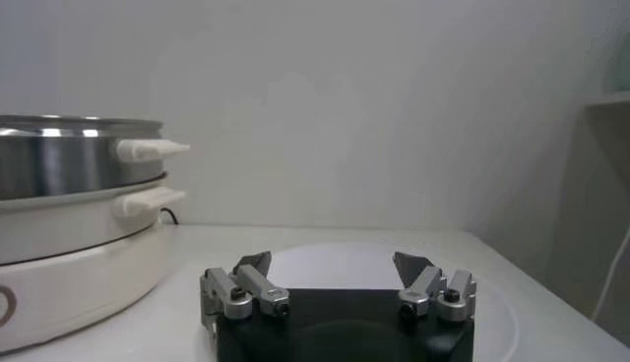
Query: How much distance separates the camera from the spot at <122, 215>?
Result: 34.9 centimeters
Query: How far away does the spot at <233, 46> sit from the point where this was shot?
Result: 66.3 centimeters
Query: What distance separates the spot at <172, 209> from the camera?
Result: 73.2 centimeters
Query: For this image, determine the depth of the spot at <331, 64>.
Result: 65.9 centimeters
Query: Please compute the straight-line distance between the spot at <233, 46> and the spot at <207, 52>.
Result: 5.8 centimeters
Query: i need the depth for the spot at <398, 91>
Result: 66.4 centimeters
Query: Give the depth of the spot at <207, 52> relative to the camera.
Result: 66.9 centimeters
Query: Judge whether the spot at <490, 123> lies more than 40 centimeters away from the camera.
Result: Yes
